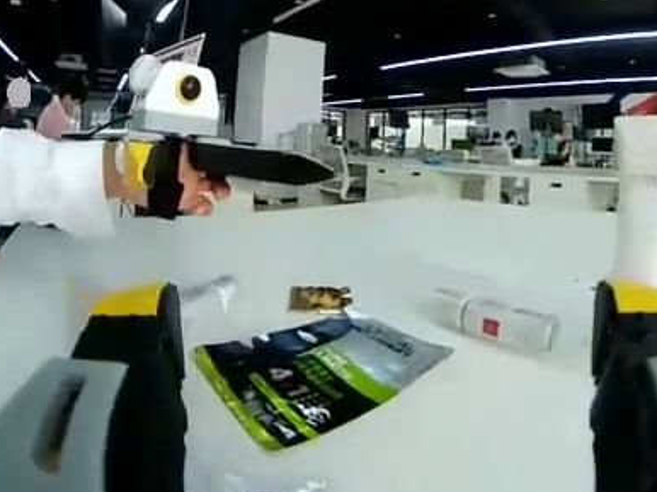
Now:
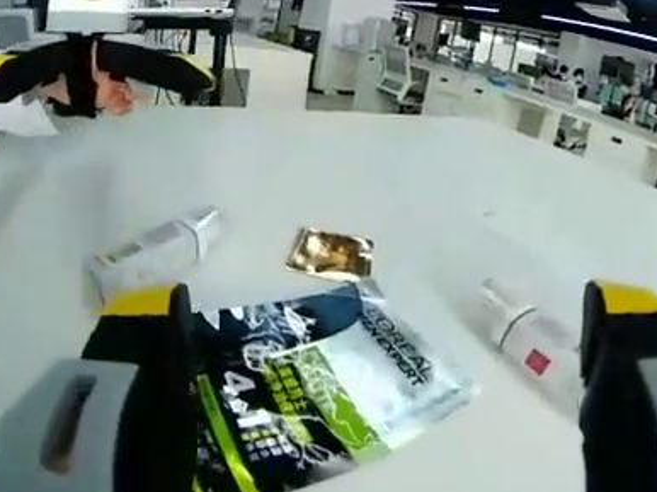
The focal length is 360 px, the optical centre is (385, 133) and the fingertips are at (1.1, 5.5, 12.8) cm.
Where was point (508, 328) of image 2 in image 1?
[462, 313]
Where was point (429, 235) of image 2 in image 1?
[392, 278]
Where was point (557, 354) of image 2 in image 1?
[503, 316]
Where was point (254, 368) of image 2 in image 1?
[289, 363]
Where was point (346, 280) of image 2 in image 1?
[333, 312]
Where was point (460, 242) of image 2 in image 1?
[418, 278]
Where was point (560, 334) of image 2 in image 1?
[503, 305]
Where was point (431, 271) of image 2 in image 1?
[399, 297]
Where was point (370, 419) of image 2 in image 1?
[377, 379]
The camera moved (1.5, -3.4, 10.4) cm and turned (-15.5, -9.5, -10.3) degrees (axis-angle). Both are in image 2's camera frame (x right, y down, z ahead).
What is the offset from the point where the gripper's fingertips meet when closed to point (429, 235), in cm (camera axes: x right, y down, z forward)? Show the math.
Same point in image 1: (392, 278)
Lens distortion: too large to triangulate
Depth ~ 34.1 cm
Right of the camera ~ 4.3 cm
Down from the camera ~ 10.0 cm
From the fingertips = (right, down, depth) - fingertips = (4.3, 10.0, 34.1) - (1.1, 5.5, 12.8) = (3.2, 4.5, 21.3) cm
Between the fingers? no
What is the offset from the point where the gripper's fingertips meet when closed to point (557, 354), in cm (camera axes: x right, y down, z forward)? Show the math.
Same point in image 1: (503, 316)
Lens distortion: too large to triangulate
Depth ~ 16.2 cm
Right of the camera ~ 10.0 cm
Down from the camera ~ 12.8 cm
From the fingertips = (right, down, depth) - fingertips = (10.0, 12.8, 16.2) - (1.1, 5.5, 12.8) = (8.9, 7.3, 3.4) cm
Between the fingers? no
